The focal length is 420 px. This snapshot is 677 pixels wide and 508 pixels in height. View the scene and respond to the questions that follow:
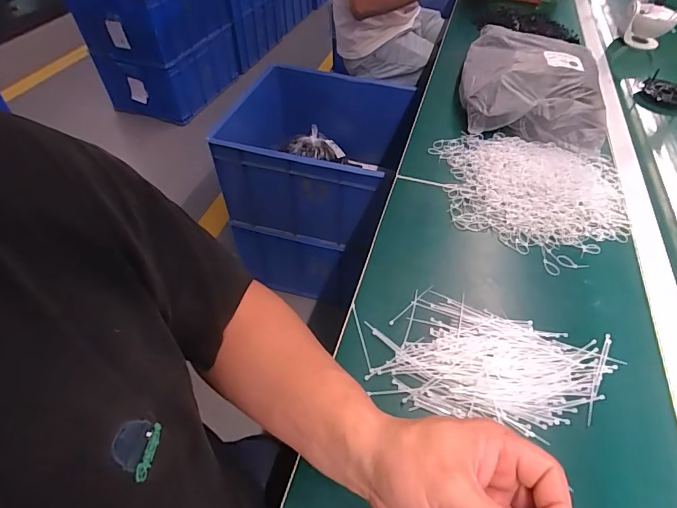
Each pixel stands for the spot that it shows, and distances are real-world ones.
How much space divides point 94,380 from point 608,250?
0.584 metres

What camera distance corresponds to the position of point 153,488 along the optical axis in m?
0.255

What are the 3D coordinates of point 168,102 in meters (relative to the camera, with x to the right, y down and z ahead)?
(-0.743, -0.678, 1.862)

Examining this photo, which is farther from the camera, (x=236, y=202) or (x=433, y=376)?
(x=236, y=202)

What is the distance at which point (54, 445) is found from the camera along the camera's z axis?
0.204 m

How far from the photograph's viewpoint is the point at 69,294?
215 mm

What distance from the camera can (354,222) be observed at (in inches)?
41.32

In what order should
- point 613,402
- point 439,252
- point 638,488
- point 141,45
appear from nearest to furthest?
point 638,488 → point 613,402 → point 439,252 → point 141,45

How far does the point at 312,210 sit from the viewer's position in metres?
1.063

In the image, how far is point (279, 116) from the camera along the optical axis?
1381mm

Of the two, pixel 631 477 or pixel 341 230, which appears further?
pixel 341 230

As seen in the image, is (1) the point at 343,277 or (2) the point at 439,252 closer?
(2) the point at 439,252

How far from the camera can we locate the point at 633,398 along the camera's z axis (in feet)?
1.370

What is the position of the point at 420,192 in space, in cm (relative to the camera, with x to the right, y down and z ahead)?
(12.7, -9.7, 62.3)

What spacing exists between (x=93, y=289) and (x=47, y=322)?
2.6cm

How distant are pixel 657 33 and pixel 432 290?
989 mm

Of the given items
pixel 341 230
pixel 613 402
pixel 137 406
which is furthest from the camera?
pixel 341 230

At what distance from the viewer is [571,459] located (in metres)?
0.383

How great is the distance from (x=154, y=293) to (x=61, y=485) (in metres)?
0.101

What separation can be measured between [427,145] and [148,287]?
1.798ft

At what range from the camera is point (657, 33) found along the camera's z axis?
92.9cm

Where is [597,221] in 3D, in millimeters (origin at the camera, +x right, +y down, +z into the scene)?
(369, -48, 567)

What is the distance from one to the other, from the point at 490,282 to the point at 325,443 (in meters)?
0.297
